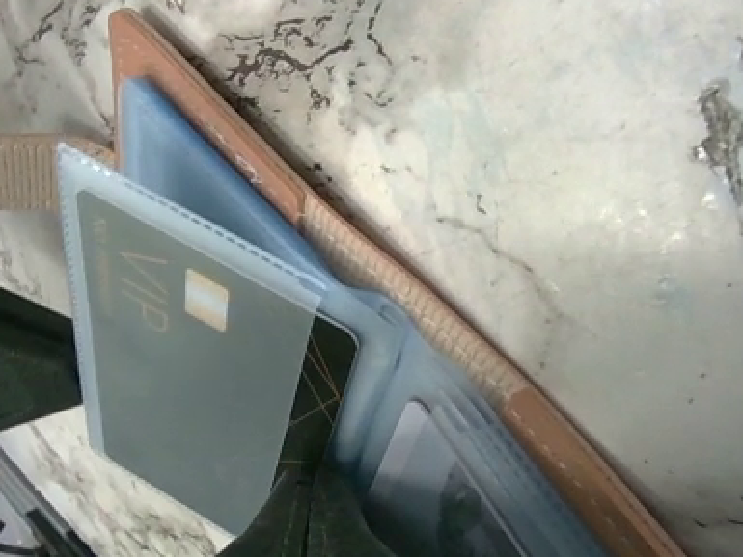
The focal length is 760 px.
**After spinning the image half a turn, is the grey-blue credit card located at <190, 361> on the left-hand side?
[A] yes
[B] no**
[B]

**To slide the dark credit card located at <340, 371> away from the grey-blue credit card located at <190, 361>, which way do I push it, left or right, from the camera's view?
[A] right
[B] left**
[A]

